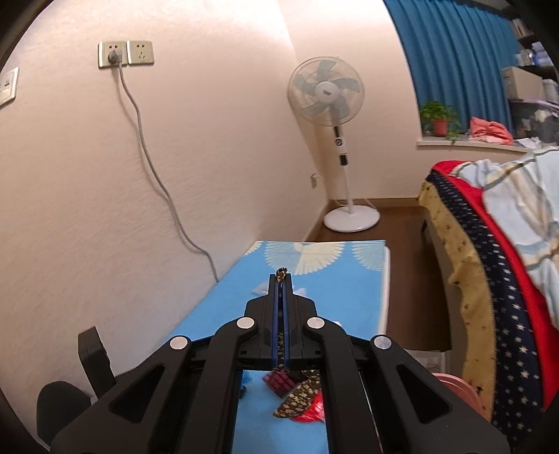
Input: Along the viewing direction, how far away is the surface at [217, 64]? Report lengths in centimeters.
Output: 56.2 cm
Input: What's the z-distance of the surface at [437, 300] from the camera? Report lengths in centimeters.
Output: 68.2 cm
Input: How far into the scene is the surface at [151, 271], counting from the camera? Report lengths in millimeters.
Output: 427 mm
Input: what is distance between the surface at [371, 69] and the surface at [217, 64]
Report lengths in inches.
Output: 42.2 in
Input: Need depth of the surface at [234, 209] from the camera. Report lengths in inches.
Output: 27.2 in
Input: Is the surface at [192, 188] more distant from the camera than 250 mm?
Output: Yes
